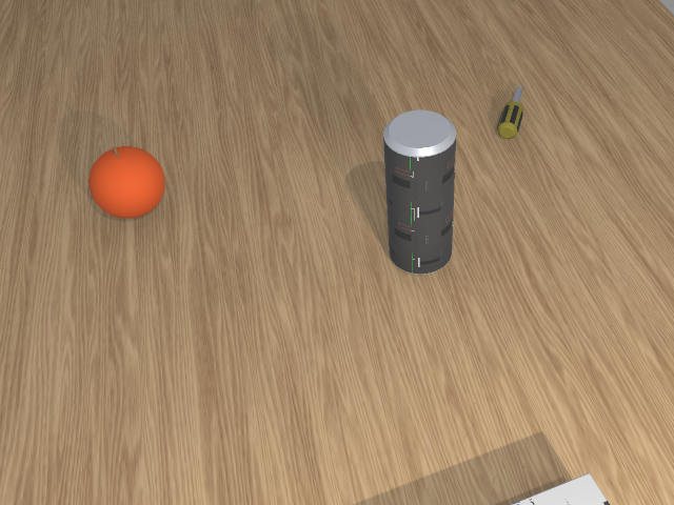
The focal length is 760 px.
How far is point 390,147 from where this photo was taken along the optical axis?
21.55 inches

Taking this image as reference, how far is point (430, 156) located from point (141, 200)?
0.28m

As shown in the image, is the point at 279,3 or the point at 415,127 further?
the point at 279,3

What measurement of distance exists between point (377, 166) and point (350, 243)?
0.10 meters

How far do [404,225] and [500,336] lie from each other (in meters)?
0.11

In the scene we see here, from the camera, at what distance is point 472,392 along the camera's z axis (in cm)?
55.1

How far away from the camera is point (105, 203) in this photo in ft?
2.22

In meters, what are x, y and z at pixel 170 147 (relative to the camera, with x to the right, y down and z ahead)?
(-0.169, -0.106, 0.780)

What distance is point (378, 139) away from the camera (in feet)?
2.50

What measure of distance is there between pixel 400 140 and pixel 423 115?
3.4 centimetres

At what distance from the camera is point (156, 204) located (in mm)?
699

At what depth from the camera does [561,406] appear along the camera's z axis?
537 millimetres

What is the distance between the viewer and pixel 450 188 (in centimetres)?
57.5

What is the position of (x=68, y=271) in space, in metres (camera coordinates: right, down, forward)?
(-0.233, 0.017, 0.670)

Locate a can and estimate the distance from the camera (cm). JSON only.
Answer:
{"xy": [419, 189], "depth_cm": 56.0}

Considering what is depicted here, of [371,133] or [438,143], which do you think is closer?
[438,143]

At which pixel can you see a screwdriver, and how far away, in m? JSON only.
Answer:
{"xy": [511, 117], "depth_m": 0.737}

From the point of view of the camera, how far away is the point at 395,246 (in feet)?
2.03

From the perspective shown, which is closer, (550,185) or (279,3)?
(550,185)
